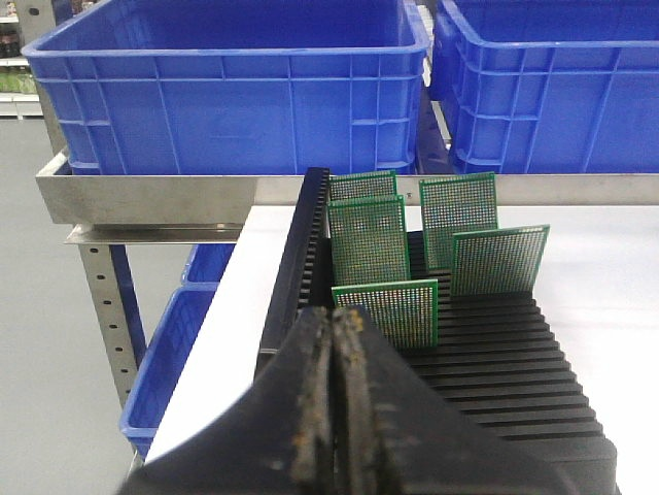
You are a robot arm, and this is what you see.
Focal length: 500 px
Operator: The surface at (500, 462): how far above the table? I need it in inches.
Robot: It's 8.0in up.
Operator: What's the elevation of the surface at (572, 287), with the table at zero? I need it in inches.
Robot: It's 0.0in up.
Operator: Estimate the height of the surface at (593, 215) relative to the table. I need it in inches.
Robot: It's 0.0in up.
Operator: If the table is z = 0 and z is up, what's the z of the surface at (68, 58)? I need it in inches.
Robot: It's 6.9in up.
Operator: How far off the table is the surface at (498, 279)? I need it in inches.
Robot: It's 1.9in up.
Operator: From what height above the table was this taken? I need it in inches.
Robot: It's 10.1in up.
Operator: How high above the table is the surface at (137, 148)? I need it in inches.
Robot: Its height is 2.8in.
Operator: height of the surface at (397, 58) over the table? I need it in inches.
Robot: It's 6.6in up.
